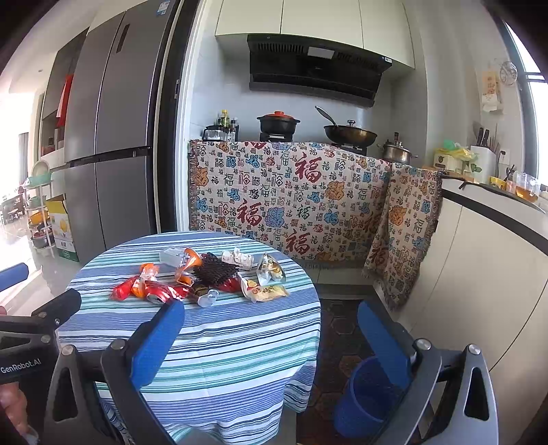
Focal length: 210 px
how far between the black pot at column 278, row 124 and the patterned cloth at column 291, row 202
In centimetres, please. 50.3
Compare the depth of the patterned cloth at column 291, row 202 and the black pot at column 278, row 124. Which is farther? black pot
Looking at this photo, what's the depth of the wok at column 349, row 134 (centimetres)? 102.0
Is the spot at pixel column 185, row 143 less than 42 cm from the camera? no
